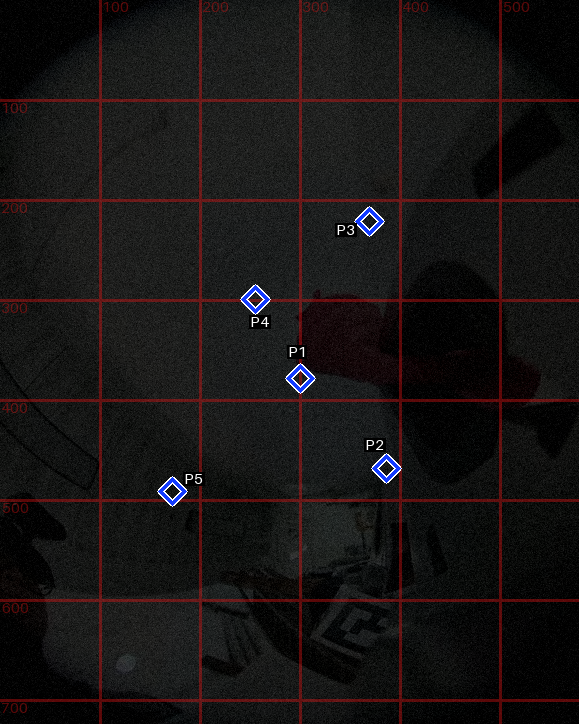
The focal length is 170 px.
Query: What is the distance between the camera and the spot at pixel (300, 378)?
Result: 78 cm.
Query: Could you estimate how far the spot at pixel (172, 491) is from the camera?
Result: 120 cm.
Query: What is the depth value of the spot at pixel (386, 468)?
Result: 176 cm.
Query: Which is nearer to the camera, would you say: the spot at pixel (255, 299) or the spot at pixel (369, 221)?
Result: The spot at pixel (369, 221).
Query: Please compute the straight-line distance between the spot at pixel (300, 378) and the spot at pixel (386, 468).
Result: 195 cm.
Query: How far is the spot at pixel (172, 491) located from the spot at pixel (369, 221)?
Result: 227 cm.
